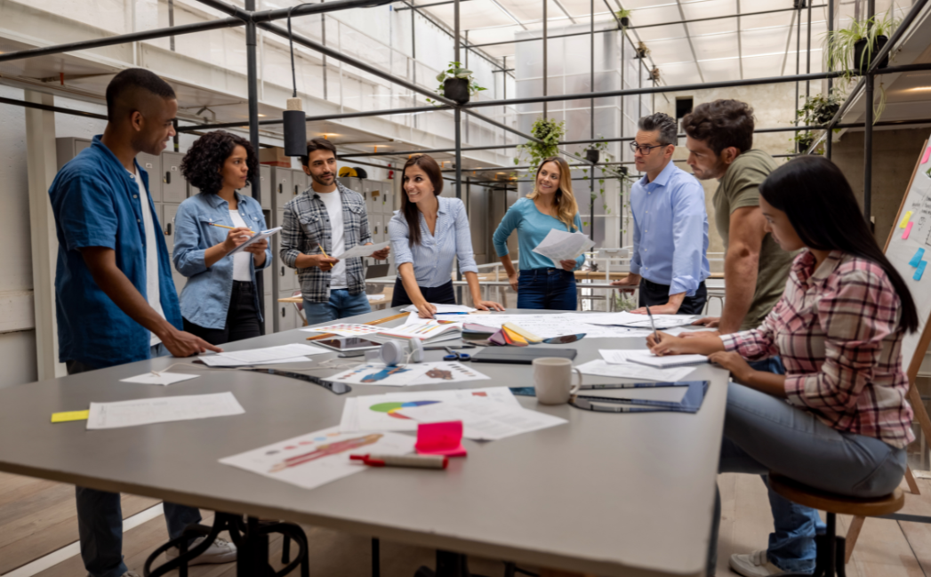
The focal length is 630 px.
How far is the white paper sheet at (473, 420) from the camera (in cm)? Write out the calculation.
Opposite edges: (413, 419), (565, 420)
Actual size across the line of sight ≈ 30.2 cm
Apparent size = √((565 − 413)² + (420 − 419)²) = 152 px
Depth = focal length × actual size ÷ apparent size = 630 × 30.2 ÷ 152 = 125.2 cm
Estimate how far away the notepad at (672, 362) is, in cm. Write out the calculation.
Opposite edges: (627, 361), (708, 358)
Actual size across the line of sight ≈ 22.7 cm
Apparent size = √((708 − 627)² + (361 − 358)²) = 81 px
Depth = focal length × actual size ÷ apparent size = 630 × 22.7 ÷ 81 = 176.6 cm
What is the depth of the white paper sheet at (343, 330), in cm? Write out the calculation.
Opposite edges: (302, 329), (384, 329)
Actual size across the line of sight ≈ 31.9 cm
Apparent size = 384 − 302 = 82 px
Depth = focal length × actual size ÷ apparent size = 630 × 31.9 ÷ 82 = 245.1 cm
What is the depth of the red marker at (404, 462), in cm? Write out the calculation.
Opposite edges: (350, 459), (447, 462)
Actual size across the line of sight ≈ 15.6 cm
Apparent size = √((447 − 350)² + (462 − 459)²) = 97 px
Depth = focal length × actual size ÷ apparent size = 630 × 15.6 ÷ 97 = 101.3 cm
